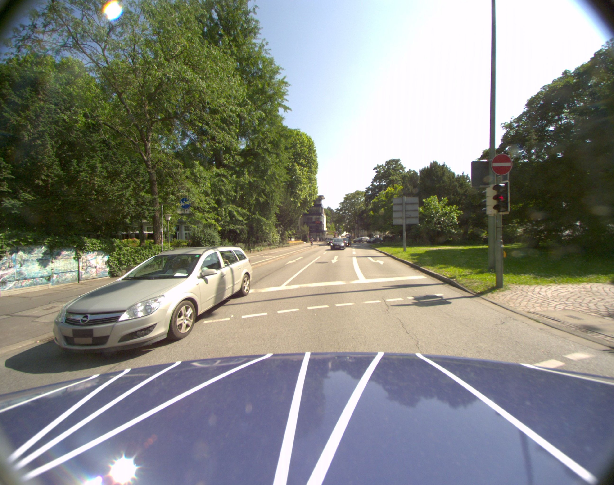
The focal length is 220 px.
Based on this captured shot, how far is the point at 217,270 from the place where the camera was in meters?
4.92

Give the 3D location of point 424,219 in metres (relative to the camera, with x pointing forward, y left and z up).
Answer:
(29.47, -15.92, 3.44)

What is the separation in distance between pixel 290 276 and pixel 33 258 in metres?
8.58

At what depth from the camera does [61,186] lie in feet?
23.1

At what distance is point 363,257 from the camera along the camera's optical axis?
18638 millimetres

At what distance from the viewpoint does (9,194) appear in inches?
262

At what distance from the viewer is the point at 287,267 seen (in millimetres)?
13248

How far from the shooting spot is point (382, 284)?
8.26 m

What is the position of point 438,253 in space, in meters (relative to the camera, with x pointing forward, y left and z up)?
(17.47, -10.53, -0.69)

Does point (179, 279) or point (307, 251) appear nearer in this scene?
point (179, 279)

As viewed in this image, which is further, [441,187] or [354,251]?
[441,187]

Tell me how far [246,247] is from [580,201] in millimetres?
23067

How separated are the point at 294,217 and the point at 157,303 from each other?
31.1m

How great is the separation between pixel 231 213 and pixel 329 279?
1521 cm

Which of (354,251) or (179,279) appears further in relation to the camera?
(354,251)

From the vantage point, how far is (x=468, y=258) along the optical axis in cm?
1371

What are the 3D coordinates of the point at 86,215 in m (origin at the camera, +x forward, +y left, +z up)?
(7.59, 7.81, 1.05)

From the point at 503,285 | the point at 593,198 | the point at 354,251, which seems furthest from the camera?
the point at 354,251

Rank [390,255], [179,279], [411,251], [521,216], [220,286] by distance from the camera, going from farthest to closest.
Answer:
[411,251] > [390,255] > [521,216] > [220,286] > [179,279]

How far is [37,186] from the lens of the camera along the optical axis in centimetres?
708

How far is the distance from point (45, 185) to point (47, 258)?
9.89 feet

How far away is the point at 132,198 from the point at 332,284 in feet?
28.8

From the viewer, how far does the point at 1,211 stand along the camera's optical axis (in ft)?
22.8
